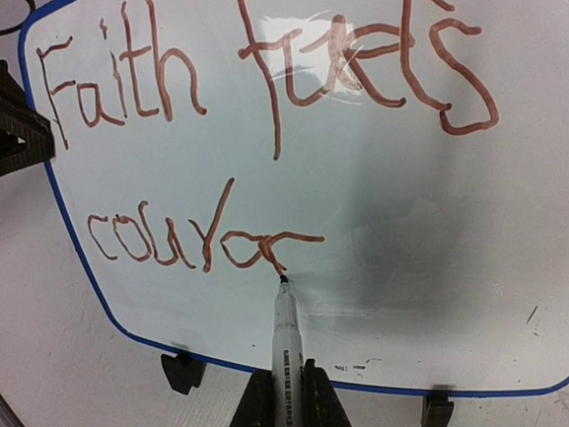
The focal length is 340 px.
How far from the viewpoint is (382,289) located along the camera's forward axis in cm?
13.2

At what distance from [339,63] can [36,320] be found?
0.35m

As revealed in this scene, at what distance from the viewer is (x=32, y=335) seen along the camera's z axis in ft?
0.84

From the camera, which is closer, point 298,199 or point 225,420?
point 298,199

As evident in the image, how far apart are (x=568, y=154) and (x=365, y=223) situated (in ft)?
0.25

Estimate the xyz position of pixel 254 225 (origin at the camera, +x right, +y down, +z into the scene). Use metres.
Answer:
(-0.012, 0.005, 0.133)

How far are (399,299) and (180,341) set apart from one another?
0.13 meters

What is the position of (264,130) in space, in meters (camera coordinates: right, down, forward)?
(-0.007, -0.028, 0.112)

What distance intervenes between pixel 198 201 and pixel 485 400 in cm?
20.2

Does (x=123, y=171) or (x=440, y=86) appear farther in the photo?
(x=123, y=171)

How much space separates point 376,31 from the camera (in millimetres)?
87

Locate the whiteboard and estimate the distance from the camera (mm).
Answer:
[471, 271], 116 mm

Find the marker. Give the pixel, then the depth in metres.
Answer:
(285, 335), 0.108 metres

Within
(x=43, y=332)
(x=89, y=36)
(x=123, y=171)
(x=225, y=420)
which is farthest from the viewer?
(x=43, y=332)

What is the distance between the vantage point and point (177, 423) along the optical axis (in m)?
0.20

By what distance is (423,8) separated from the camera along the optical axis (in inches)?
3.11

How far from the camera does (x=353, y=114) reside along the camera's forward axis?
0.333 feet

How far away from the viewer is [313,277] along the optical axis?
0.14 metres

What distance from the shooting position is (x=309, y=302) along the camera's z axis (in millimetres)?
146
